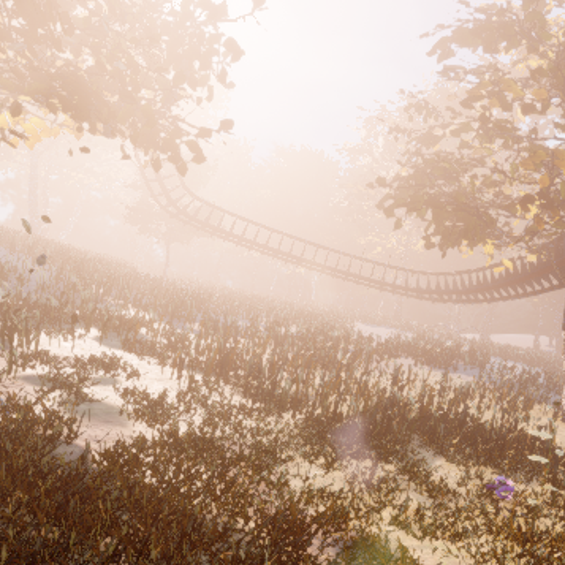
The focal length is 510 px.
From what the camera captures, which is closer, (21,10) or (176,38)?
(21,10)

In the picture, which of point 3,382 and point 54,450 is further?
point 3,382

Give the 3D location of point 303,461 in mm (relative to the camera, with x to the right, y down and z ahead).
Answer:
(446, 3762, 10131)

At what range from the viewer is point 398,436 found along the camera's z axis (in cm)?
1227

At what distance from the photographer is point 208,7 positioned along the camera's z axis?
11.9m

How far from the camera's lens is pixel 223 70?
12.3 m

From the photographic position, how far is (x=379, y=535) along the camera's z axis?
23.4ft

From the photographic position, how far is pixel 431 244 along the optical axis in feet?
76.3

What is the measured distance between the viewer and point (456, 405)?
17115 mm

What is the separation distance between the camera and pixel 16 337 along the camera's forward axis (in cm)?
1530

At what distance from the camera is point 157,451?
9021mm

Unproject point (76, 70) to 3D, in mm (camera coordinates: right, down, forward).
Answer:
(-4228, -4312, 11969)

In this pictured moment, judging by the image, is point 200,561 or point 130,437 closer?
point 200,561

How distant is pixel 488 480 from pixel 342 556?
6.45 m

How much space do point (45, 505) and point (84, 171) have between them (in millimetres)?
59706

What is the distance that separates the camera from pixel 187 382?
14.8 metres

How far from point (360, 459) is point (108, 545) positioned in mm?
7139

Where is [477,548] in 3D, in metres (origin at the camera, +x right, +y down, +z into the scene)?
(2.92, 4.00, 6.86)

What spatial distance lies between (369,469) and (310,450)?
1.45 metres

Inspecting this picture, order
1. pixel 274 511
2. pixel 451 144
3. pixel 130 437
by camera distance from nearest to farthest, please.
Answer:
pixel 274 511
pixel 130 437
pixel 451 144

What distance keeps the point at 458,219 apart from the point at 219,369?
11915mm

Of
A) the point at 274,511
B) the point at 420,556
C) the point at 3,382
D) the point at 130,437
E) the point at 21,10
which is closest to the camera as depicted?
the point at 420,556

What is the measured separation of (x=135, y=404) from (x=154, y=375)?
3.65 m
